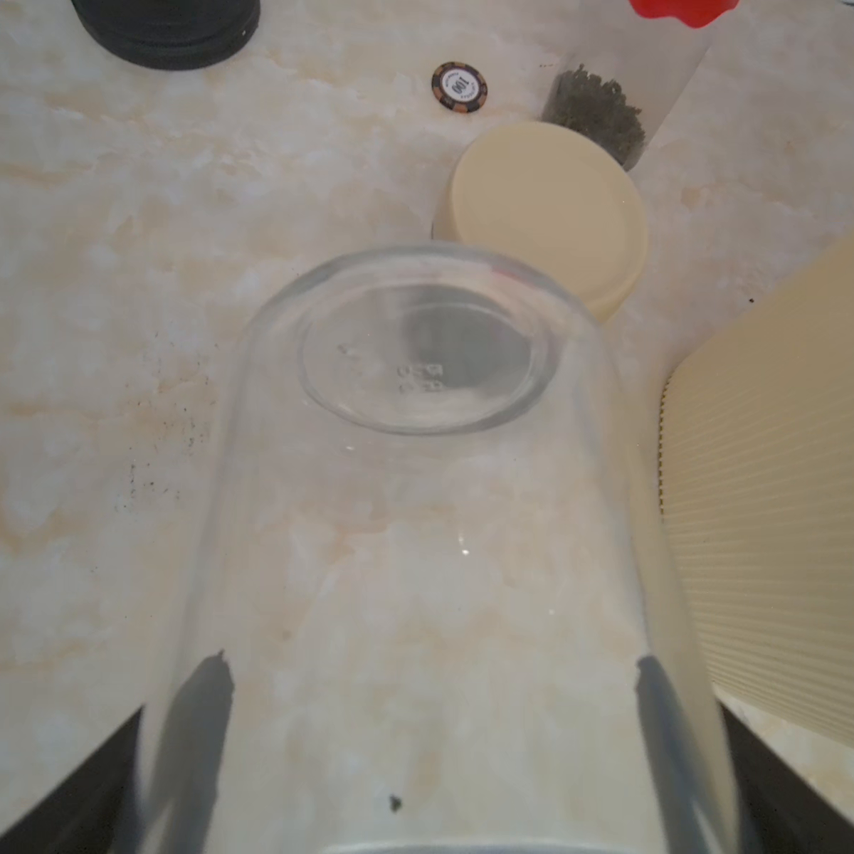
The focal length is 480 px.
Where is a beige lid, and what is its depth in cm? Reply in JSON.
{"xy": [539, 200], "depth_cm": 18.1}
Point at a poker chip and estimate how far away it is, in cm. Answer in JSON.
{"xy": [458, 84], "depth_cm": 33.6}
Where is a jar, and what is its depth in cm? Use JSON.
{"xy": [629, 66], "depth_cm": 25.3}
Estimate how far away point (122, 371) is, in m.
0.248
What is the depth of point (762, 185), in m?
0.363
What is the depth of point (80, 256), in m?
0.261
